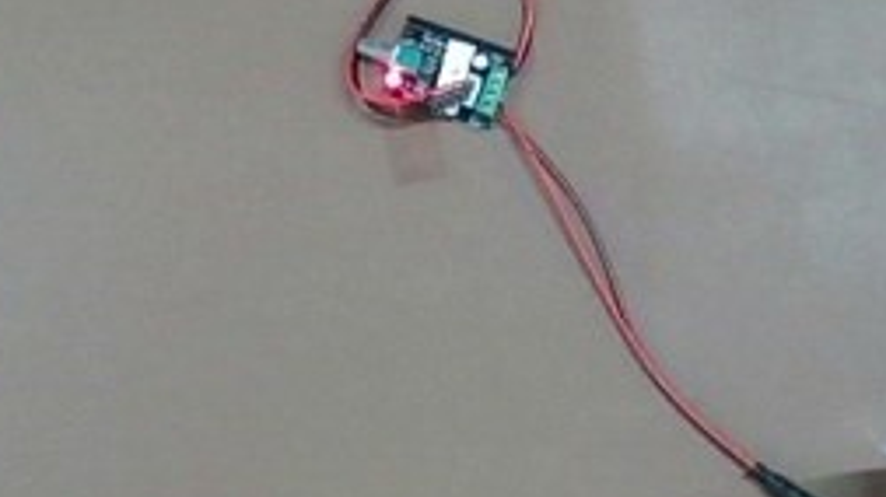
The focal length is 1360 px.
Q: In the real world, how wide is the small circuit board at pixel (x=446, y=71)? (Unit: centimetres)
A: 3.5 cm
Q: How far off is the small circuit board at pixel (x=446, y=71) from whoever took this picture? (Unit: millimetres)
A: 571 mm
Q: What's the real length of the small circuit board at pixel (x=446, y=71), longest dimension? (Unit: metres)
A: 0.052 m
